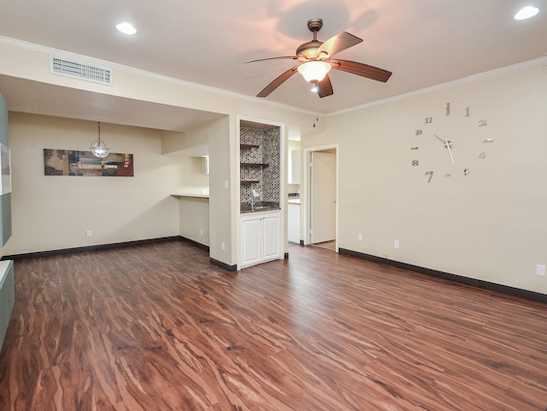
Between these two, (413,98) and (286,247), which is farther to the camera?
(286,247)

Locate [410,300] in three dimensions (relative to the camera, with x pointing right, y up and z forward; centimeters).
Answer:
(157, -109, 332)

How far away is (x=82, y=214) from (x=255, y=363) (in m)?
5.21

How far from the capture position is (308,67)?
2.41 metres

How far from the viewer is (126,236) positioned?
6.43 m

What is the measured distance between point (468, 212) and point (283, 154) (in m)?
2.86

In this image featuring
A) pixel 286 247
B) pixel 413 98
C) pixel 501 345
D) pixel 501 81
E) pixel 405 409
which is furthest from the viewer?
pixel 286 247

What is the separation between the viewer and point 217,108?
4.30m

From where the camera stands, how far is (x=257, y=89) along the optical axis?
4.26 metres

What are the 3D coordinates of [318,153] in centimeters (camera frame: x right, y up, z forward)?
(95, 109, 622)

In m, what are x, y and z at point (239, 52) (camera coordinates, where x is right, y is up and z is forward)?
(-0.34, 1.57, 3.07)

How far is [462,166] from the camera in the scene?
3.81 metres

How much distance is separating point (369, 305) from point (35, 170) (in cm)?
599

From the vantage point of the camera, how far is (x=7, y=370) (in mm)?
2235

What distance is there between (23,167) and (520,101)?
7.50 meters

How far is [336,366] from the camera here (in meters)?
2.18

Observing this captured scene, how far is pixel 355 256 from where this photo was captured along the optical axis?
5.27 metres

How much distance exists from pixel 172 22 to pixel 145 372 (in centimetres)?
276

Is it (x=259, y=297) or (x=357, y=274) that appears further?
(x=357, y=274)

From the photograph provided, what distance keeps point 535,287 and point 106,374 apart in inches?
170

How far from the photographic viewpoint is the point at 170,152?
21.3 ft

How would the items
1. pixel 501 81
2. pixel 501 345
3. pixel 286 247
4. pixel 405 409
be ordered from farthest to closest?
pixel 286 247
pixel 501 81
pixel 501 345
pixel 405 409

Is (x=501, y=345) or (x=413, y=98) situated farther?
(x=413, y=98)
